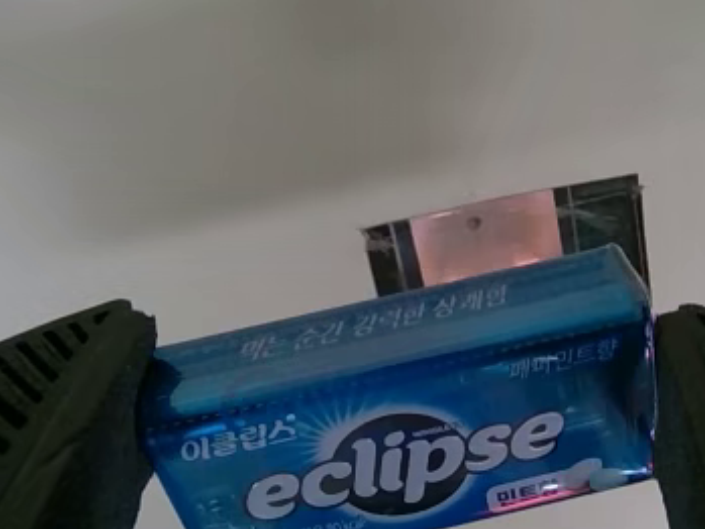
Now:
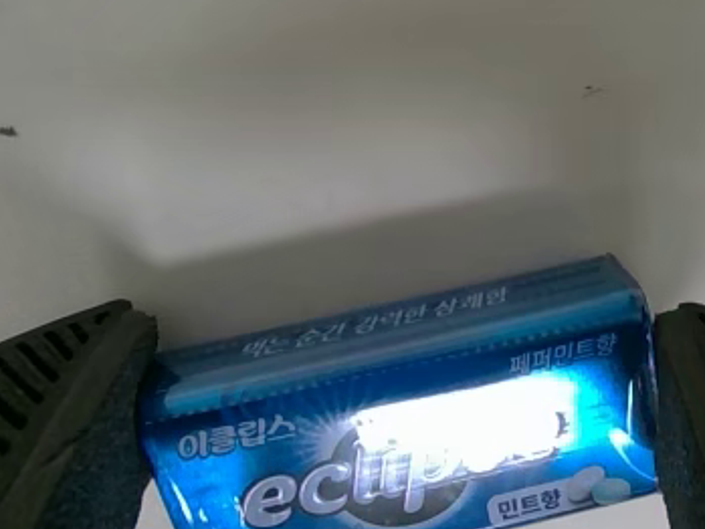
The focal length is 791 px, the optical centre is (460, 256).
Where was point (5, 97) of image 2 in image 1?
out of view
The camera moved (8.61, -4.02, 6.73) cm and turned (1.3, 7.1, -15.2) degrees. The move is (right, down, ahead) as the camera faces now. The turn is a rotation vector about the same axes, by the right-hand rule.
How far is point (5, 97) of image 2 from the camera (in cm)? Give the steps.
In image 1: out of view, so can't triangulate
Depth ≈ 10.9 cm
